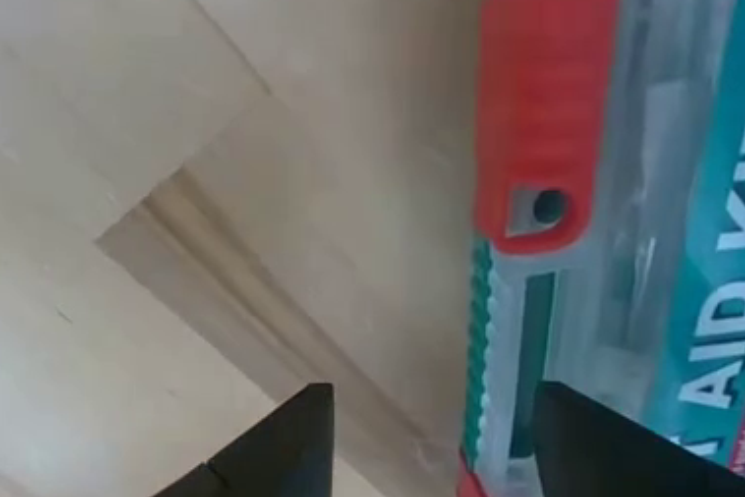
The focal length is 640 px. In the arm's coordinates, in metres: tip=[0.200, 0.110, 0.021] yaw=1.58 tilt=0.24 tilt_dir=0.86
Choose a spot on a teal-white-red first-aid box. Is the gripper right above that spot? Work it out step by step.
Teal-white-red first-aid box: pixel (736, 262)
Where the gripper would land: (393, 299)
Gap right in the image: about 0.044 m
Gap up in the image: about 0.027 m
Image right, in the arm's axes = (cos(yaw), sin(yaw)) = (cos(1.58), sin(1.58)) = (-0.009, 1.000)
Image up, in the arm's axes = (-sin(yaw), cos(yaw)) = (-1.000, -0.009)
Move = gap right * image right + gap up * image up = 0.044 * (-0.009, 1.000) + 0.027 * (-1.000, -0.009) = (-0.027, 0.044) m
Goal = tip + move = (0.200, 0.110) + (-0.027, 0.044) = (0.173, 0.154) m
Length of the move = sqrt((-0.027)^2 + 0.044^2) = 0.052 m
Lined up (within 0.02 m)? 0.052 >= 0.02, so no
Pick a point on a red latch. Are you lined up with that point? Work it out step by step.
Red latch: pixel (549, 14)
Where the gripper would land: (393, 299)
Gap right in the image: about 0.010 m
Gap up in the image: about 0.062 m
Image right, in the arm's axes = (cos(yaw), sin(yaw)) = (cos(1.58), sin(1.58)) = (-0.009, 1.000)
Image up, in the arm's axes = (-sin(yaw), cos(yaw)) = (-1.000, -0.009)
Move = gap right * image right + gap up * image up = 0.010 * (-0.009, 1.000) + 0.062 * (-1.000, -0.009) = (-0.062, 0.009) m
Goal = tip + move = (0.200, 0.110) + (-0.062, 0.009) = (0.138, 0.119) m
Length of the move = sqrt((-0.062)^2 + 0.009^2) = 0.063 m
Lined up (within 0.02 m)? 0.063 >= 0.02, so no
